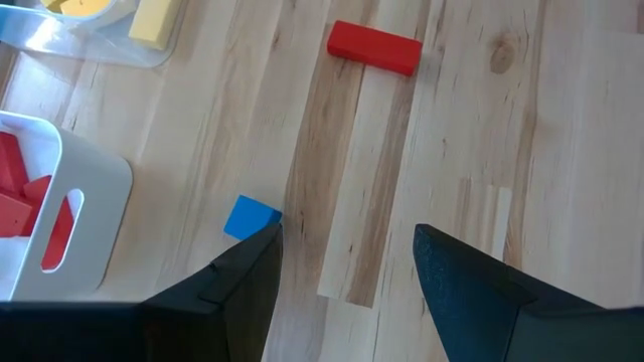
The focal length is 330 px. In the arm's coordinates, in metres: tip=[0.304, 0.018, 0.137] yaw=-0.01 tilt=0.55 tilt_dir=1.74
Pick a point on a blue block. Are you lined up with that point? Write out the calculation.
Blue block: pixel (254, 215)
Where the gripper would land: (359, 244)
Offset right in the image ≈ -0.076 m
Offset up in the image ≈ 0.021 m
Image right, in the arm's axes = (cos(yaw), sin(yaw)) = (cos(-0.01), sin(-0.01)) = (1.000, -0.010)
Image up, in the arm's axes = (-sin(yaw), cos(yaw)) = (0.010, 1.000)
Move = offset right · image right + offset up · image up = -0.076 · (1.000, -0.010) + 0.021 · (0.010, 1.000) = (-0.076, 0.022) m
New position = tip + move = (0.304, 0.018) + (-0.076, 0.022) = (0.228, 0.040) m
Distance to move = √((-0.076)² + 0.022²) = 0.079 m
Lined up (within 0.02 m)? 0.079 ≥ 0.02, so no
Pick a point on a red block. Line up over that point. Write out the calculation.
Red block: pixel (363, 44)
Where the gripper would land: (359, 244)
Offset right in the image ≈ 0.008 m
Offset up in the image ≈ 0.165 m
Image right, in the arm's axes = (cos(yaw), sin(yaw)) = (cos(-0.01), sin(-0.01)) = (1.000, -0.010)
Image up, in the arm's axes = (-sin(yaw), cos(yaw)) = (0.010, 1.000)
Move = offset right · image right + offset up · image up = 0.008 · (1.000, -0.010) + 0.165 · (0.010, 1.000) = (0.010, 0.165) m
New position = tip + move = (0.304, 0.018) + (0.010, 0.165) = (0.314, 0.183) m
Distance to move = √(0.010² + 0.165²) = 0.165 m
Lined up before the move (within 0.02 m)? 0.165 ≥ 0.02, so no
